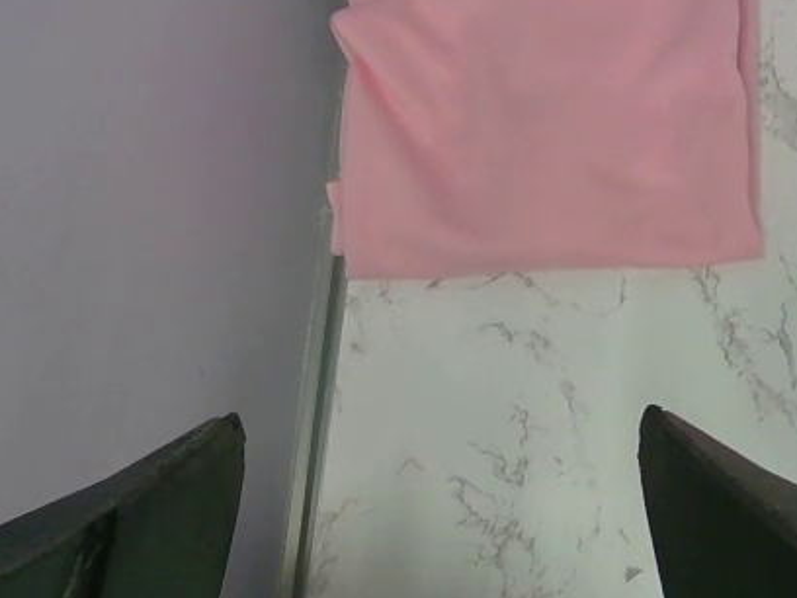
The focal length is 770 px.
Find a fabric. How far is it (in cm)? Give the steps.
Pixel: (549, 94)
Edge pixels: (347, 82), (757, 63)
Size in pixels = √((757 − 347)² + (82 − 63)²) = 410 px
True size ≈ 20.9 cm
Distance = focal length × true size / size in pixels = 770 × 20.9 / 410 = 39.3 cm
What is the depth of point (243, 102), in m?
0.426
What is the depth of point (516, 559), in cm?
37.3
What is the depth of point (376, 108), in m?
0.411
